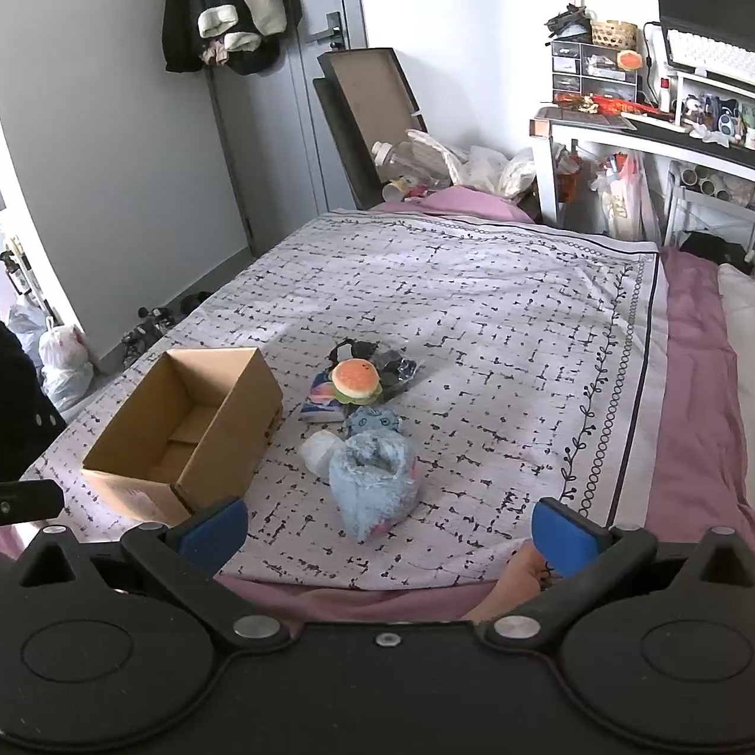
1. Check whether the width of the burger-shaped squishy is under 3 cm. Reply YES or NO.
NO
2. Report the depth value at the purple sheet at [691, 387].
44.2 cm
3. Pick the nearer of the fluffy blue slipper and the burger-shaped squishy.
the fluffy blue slipper
